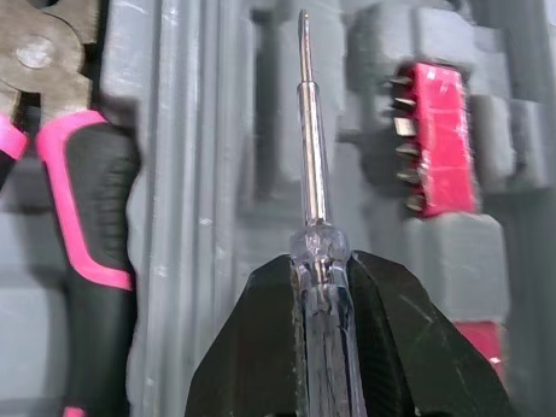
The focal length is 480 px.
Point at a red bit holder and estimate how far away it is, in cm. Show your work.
Location: (437, 136)
Opposite edges: (399, 142), (468, 134)
Size in the image = sqrt((468 - 399)**2 + (142 - 134)**2) = 69 px
Real size ~ 2.0 cm
Depth = focal length * real size / size in the image = 480 * 2.0 / 69 = 13.9 cm
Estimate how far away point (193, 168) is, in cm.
11.5
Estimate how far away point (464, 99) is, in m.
0.14
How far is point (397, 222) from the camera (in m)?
0.14
